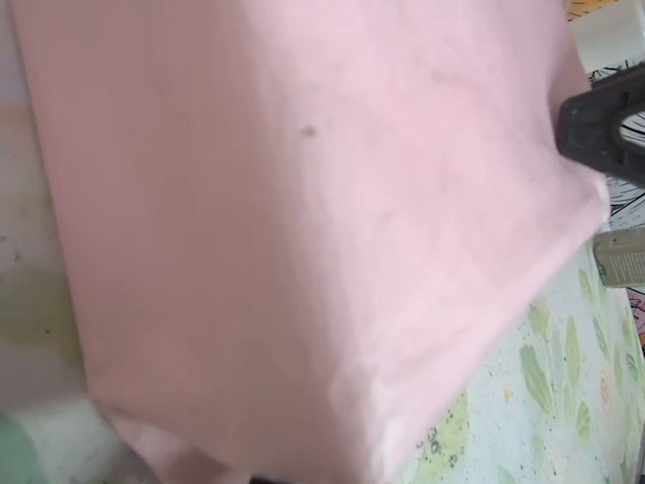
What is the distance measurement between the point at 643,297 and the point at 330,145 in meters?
0.695

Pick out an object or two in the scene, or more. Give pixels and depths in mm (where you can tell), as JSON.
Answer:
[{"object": "paper", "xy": [285, 119]}, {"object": "green-capped white bottle", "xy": [620, 30], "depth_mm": 380}]

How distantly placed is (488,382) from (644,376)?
413mm

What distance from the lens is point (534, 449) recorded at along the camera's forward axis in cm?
26.8

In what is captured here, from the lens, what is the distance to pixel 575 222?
0.364 feet

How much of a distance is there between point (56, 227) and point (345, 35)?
7.8 centimetres

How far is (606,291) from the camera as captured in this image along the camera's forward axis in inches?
18.12

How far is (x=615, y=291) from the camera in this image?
0.492 meters

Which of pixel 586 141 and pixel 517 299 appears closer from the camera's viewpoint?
pixel 517 299

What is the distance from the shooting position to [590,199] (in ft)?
0.410

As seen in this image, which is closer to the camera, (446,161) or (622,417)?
(446,161)

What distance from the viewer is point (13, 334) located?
8.9 cm

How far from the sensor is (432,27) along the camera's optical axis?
0.220ft

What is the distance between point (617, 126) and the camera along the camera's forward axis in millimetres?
119

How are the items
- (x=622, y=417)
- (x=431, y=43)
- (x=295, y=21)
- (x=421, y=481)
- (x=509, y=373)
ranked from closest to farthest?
(x=295, y=21) < (x=431, y=43) < (x=421, y=481) < (x=509, y=373) < (x=622, y=417)

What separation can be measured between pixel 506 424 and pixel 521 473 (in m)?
0.027

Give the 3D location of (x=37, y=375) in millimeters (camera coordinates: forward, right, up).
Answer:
(92, -57, -24)

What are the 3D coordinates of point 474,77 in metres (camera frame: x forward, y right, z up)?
(0.076, 0.027, 0.027)
